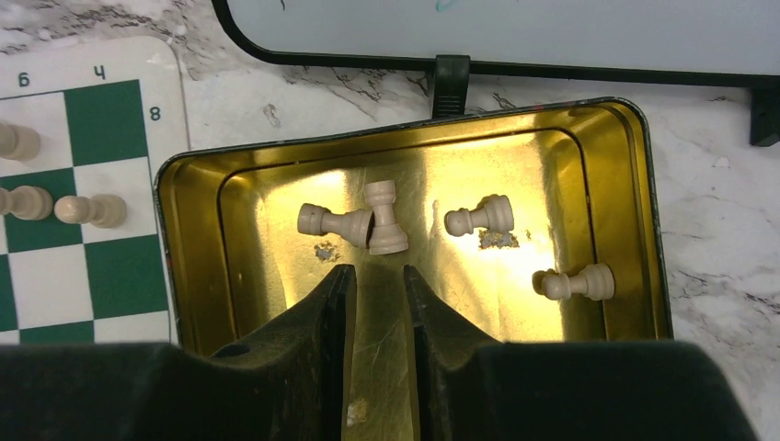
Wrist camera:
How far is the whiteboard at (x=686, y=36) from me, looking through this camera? 14.7 cm
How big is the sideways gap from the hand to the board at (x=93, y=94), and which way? 13.8 cm to the left
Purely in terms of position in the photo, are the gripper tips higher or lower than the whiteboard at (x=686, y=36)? lower
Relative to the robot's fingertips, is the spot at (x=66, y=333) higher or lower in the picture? lower
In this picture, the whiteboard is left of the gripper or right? right
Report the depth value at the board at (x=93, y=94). 18.9 cm
